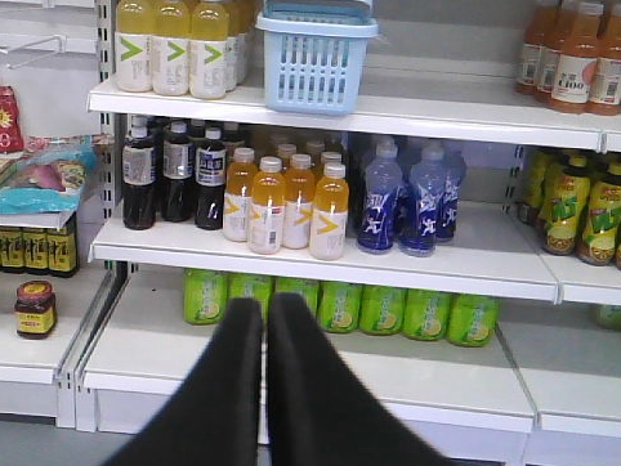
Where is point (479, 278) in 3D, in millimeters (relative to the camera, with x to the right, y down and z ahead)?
(316, 84, 1240)

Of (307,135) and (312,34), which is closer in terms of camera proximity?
(312,34)

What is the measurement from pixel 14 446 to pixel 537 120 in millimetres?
1169

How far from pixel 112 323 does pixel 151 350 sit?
0.132 meters

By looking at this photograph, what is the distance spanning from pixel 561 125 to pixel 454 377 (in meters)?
0.557

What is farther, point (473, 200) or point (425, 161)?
point (473, 200)

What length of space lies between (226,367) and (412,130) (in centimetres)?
105.2

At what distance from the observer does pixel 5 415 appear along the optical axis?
4.316 feet

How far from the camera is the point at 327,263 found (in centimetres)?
122.9

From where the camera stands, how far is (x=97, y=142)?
1.412 metres

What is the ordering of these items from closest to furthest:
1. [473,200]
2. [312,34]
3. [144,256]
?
[312,34] < [144,256] < [473,200]

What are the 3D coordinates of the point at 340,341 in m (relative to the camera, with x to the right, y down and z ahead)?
(0.065, 0.240, 1.442)

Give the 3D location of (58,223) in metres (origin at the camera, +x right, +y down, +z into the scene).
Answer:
(-0.472, -0.017, 1.166)

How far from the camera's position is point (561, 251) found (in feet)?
4.431

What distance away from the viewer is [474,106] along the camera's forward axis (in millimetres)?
1209

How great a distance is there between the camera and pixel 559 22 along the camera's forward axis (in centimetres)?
121.7

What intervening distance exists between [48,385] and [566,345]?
3.672 ft

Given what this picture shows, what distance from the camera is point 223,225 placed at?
1266 millimetres

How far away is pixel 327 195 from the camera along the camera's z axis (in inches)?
46.41

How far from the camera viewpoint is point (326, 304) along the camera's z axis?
1441mm

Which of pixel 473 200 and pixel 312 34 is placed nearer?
pixel 312 34

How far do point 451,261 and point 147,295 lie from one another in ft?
2.322

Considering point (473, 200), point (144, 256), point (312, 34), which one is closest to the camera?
point (312, 34)
